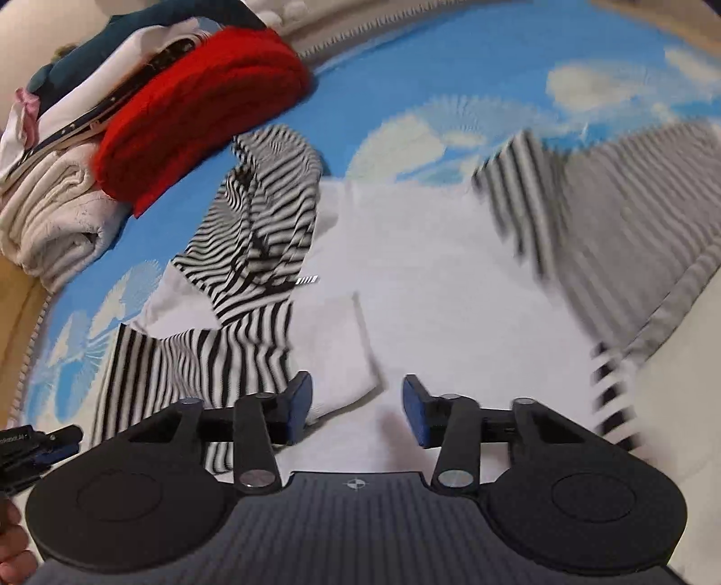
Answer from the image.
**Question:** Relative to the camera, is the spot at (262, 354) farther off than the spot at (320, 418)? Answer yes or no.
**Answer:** yes

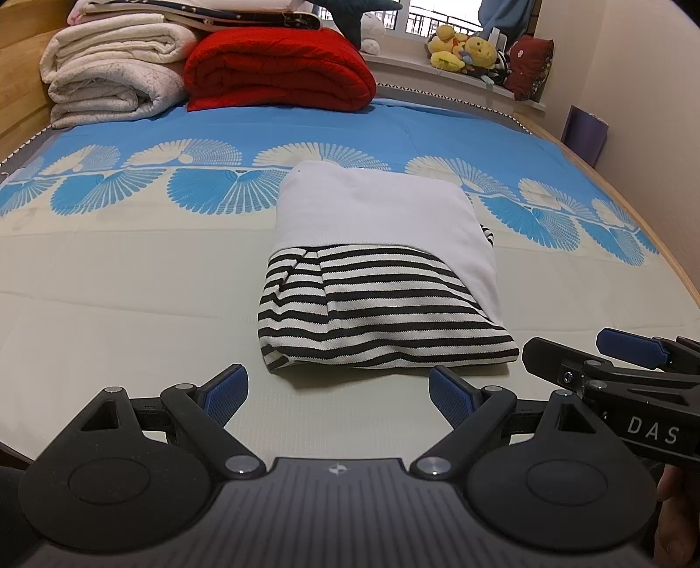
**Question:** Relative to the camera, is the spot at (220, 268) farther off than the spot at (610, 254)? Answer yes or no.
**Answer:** no

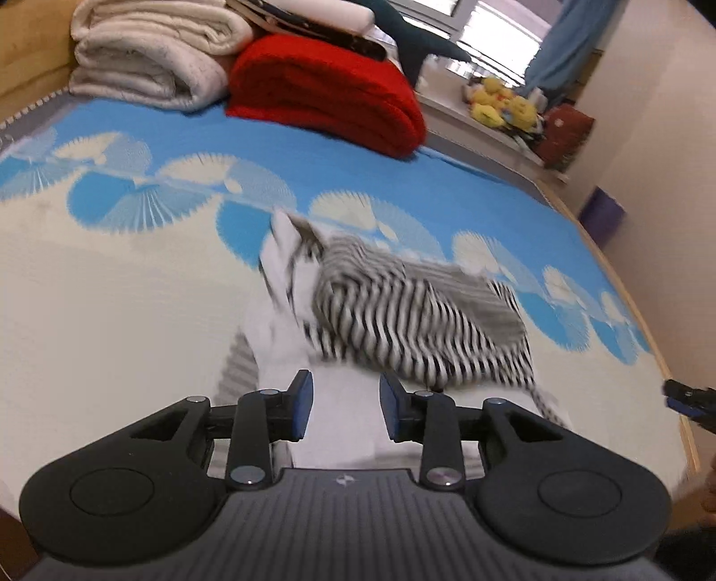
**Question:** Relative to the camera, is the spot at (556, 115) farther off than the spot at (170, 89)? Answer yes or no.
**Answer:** yes

